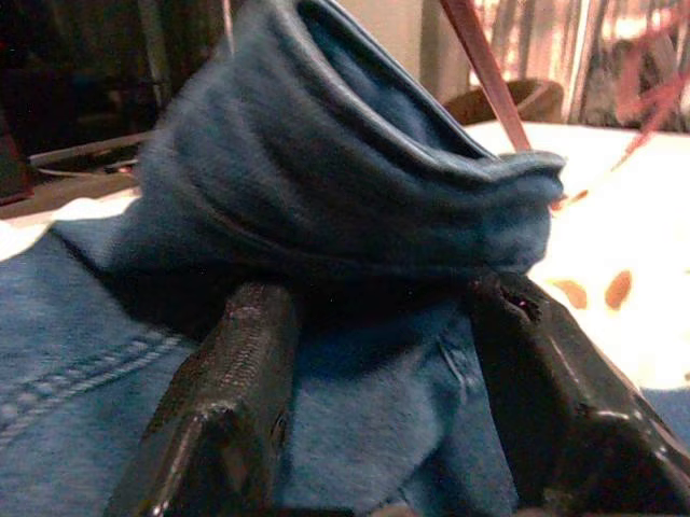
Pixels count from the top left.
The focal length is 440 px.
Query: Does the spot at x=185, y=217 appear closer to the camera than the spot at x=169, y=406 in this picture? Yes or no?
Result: No.
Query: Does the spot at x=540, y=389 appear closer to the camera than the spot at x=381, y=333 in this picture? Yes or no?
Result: Yes.
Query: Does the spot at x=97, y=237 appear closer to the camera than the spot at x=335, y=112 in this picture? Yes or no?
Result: No.
